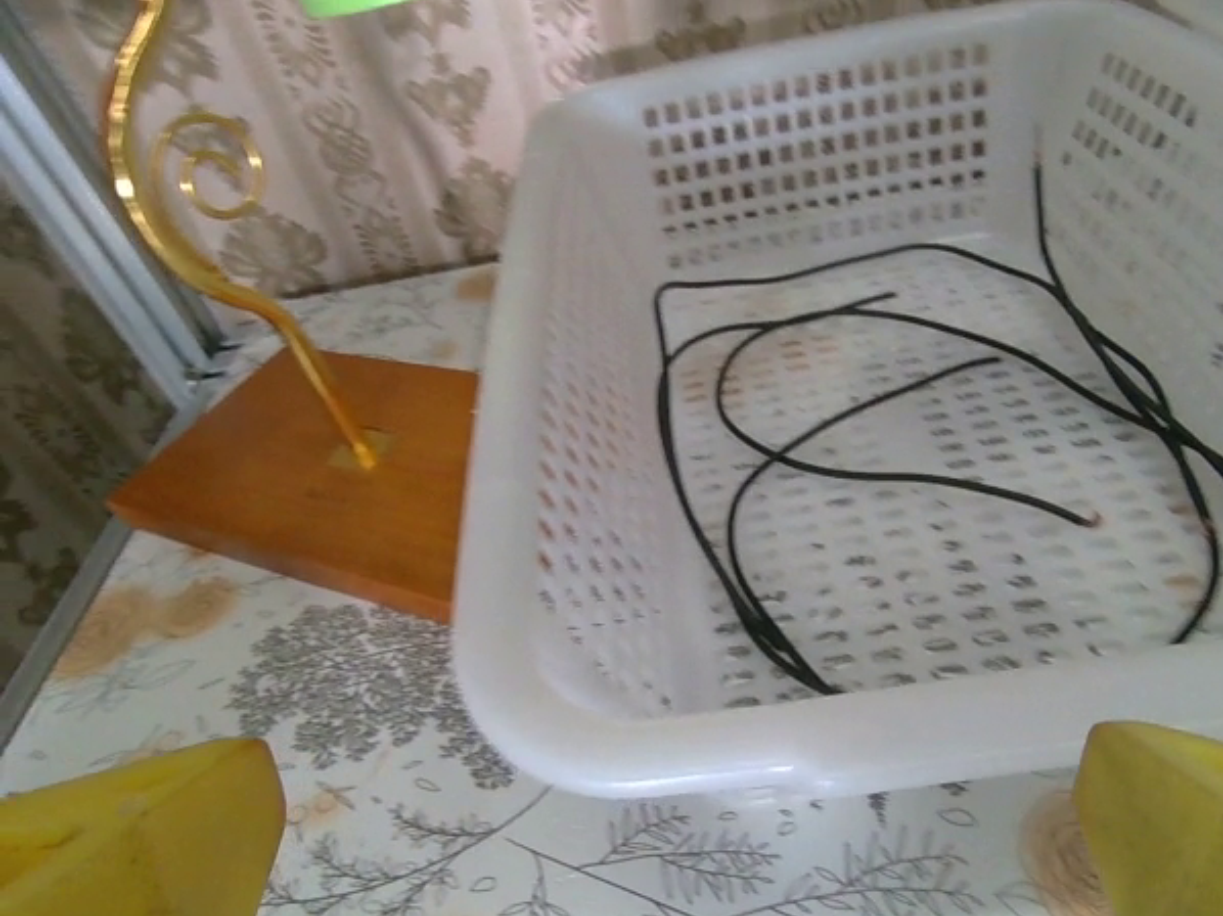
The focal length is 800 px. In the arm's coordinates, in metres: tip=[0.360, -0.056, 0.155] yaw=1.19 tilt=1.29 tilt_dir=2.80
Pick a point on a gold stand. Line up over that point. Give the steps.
Gold stand: at (320, 477)
Going straight down, the gripper lands: below the picture
Error right in the picture ≈ -0.169 m
Error up in the picture ≈ 0.206 m
Picture right, in the arm's axes = (cos(yaw), sin(yaw)) = (cos(1.19), sin(1.19)) = (0.372, 0.928)
Picture up, in the arm's axes = (-sin(yaw), cos(yaw)) = (-0.928, 0.372)
Move = error right × picture right + error up × picture up = -0.169 × (0.372, 0.928) + 0.206 × (-0.928, 0.372) = (-0.254, -0.080) m
New position = tip + move = (0.360, -0.056) + (-0.254, -0.080) = (0.106, -0.136) m
Distance to move = √((-0.254)² + (-0.080)²) = 0.266 m
Lined up before moving (within 0.02 m)? 0.266 ≥ 0.02, so no
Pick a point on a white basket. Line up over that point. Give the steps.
White basket: at (774, 160)
Going straight down, the gripper lands: below the picture
Error right in the picture ≈ 0.045 m
Error up in the picture ≈ 0.349 m
Picture right, in the arm's axes = (cos(yaw), sin(yaw)) = (cos(1.19), sin(1.19)) = (0.372, 0.928)
Picture up, in the arm's axes = (-sin(yaw), cos(yaw)) = (-0.928, 0.372)
Move = error right × picture right + error up × picture up = 0.045 × (0.372, 0.928) + 0.349 × (-0.928, 0.372) = (-0.307, 0.172) m
New position = tip + move = (0.360, -0.056) + (-0.307, 0.172) = (0.053, 0.116) m
Distance to move = √((-0.307)² + 0.172²) = 0.352 m
Lined up before moving (within 0.02 m)? 0.352 ≥ 0.02, so no
